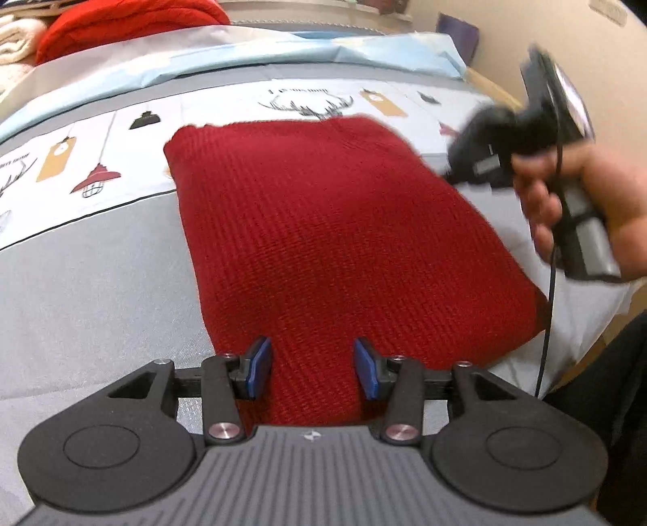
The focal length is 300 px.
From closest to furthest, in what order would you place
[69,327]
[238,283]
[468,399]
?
[468,399]
[238,283]
[69,327]

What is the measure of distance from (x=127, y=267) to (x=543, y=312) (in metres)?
0.384

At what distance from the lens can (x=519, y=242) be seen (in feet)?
1.127

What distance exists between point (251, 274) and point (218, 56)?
0.695 m

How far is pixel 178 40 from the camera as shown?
1.854 feet

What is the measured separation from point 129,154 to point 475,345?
46.9cm

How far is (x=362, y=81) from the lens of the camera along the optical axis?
1.981 feet

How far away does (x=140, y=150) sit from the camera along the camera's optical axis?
0.358 meters

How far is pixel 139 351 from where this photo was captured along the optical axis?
0.208 meters

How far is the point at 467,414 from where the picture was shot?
63mm

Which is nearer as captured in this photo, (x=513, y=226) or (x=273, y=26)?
(x=513, y=226)

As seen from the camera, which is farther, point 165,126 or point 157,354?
point 165,126

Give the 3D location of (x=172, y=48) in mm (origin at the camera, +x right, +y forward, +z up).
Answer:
(-385, 574, 597)

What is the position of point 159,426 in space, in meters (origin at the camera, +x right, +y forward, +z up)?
(-0.036, 0.057, -0.036)

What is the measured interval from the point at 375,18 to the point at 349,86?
3.382 feet

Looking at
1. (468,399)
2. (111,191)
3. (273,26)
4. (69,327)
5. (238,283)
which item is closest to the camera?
(468,399)

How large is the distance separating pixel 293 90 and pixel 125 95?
0.376 metres

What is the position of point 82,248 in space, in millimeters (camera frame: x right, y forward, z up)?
(-251, 253, 25)

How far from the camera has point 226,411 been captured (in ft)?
0.224

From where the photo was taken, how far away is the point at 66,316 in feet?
0.682

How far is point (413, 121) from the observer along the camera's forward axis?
506 mm

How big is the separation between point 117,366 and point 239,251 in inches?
5.70
